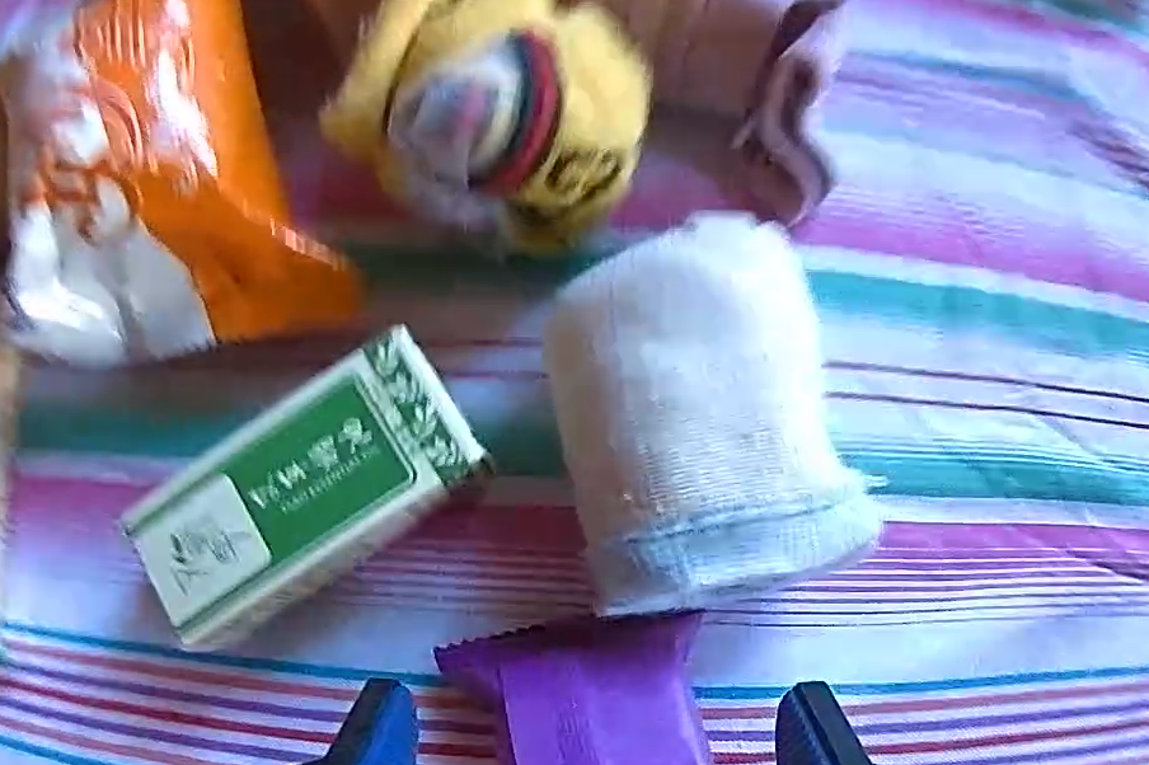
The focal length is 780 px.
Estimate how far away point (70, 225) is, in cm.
14.2
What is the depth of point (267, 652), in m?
0.160
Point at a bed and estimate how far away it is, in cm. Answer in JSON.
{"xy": [1042, 310], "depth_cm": 17.2}
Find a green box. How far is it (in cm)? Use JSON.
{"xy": [304, 491], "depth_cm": 14.6}
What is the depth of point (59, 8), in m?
0.186
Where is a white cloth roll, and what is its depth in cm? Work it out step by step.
Pixel: (700, 414)
Endpoints: (563, 459), (824, 375)
Apparent span = √((824 − 563)² + (459 − 375)²) = 274 px
Actual span ≈ 5.1 cm
Distance from the camera = focal length × actual span / apparent span = 780 × 5.1 / 274 = 14.5 cm
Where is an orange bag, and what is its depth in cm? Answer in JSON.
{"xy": [164, 148], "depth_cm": 14.2}
